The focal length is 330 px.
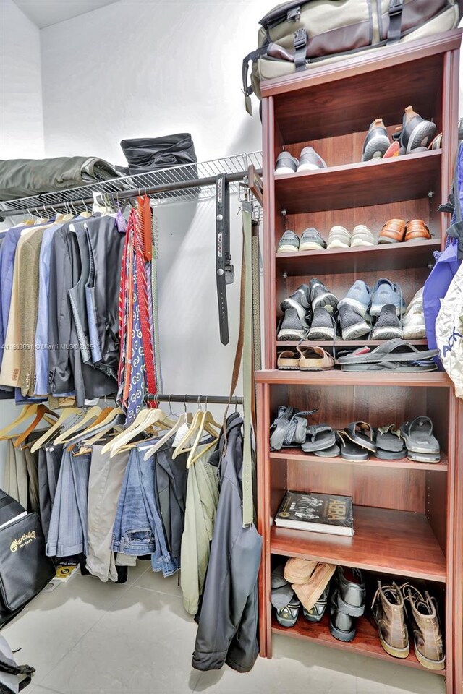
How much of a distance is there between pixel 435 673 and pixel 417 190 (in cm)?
162

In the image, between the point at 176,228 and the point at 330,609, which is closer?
the point at 330,609

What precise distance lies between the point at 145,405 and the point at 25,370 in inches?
20.7

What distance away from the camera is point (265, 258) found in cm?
117

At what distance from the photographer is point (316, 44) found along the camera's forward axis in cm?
109

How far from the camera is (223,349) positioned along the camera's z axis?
1.73m

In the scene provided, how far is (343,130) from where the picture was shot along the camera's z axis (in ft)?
4.44

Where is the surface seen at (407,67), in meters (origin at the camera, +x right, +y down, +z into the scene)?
(0.55, -0.88, 1.05)

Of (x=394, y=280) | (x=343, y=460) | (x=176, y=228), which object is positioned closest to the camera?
(x=343, y=460)

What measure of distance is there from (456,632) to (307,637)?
0.45m

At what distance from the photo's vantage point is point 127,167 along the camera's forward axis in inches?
62.9

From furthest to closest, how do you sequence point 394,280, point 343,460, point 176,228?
1. point 176,228
2. point 394,280
3. point 343,460

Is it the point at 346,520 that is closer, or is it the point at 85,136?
the point at 346,520

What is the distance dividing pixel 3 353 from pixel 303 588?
1.52 m

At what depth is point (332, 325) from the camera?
117cm

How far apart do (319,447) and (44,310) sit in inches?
48.0

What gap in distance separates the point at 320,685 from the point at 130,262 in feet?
5.21

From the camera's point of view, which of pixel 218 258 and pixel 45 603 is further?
pixel 45 603

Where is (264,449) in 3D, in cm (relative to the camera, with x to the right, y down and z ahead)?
(11, 34, 109)

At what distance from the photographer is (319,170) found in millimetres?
1115

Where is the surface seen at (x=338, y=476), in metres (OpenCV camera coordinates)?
(0.46, 0.55, 1.42)

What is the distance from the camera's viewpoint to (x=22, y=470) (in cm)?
159

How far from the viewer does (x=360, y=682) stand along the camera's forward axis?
1.04 m
